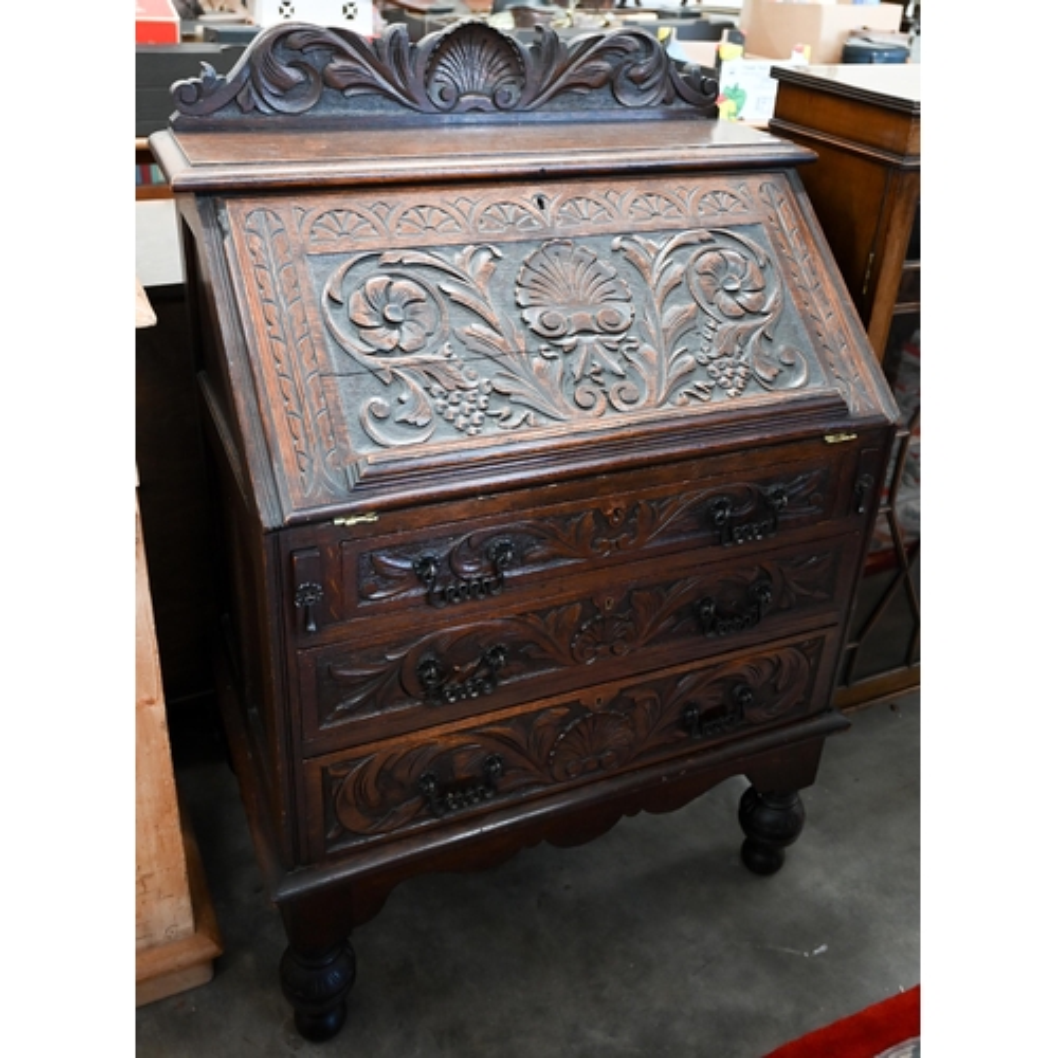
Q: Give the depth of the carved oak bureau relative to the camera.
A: Roughly 1.87 meters from the viewpoint.
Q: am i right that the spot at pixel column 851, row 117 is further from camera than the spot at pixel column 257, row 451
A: yes
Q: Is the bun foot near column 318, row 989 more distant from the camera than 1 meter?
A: yes
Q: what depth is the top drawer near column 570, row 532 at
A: Around 1.95 meters.
